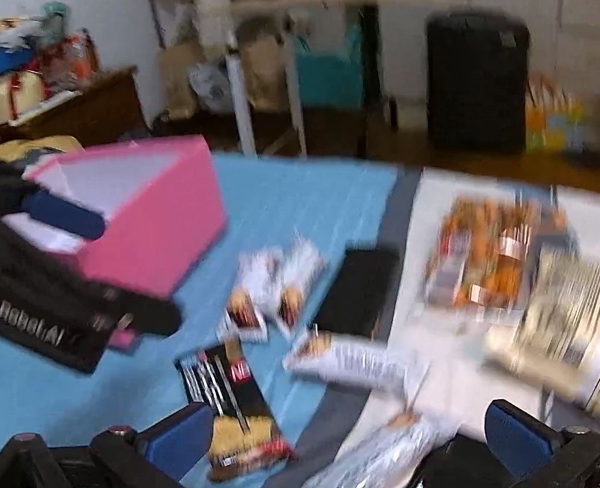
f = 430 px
**Question:** Along the viewing direction, how far away is the surface at [474, 145] in feet? Just the number.
**Answer:** 4.9

**Question:** How far from the surface at [220, 44] is the surface at [400, 197] in feet? Just the number.
**Answer:** 3.8

**Question:** Find the distance between the surface at [83, 170] and the camera. In feet, please. Just the number.
**Answer:** 1.8

**Question:** Looking at this photo, what's the depth of the surface at [400, 197] in feet? Just the number.
**Answer:** 1.7

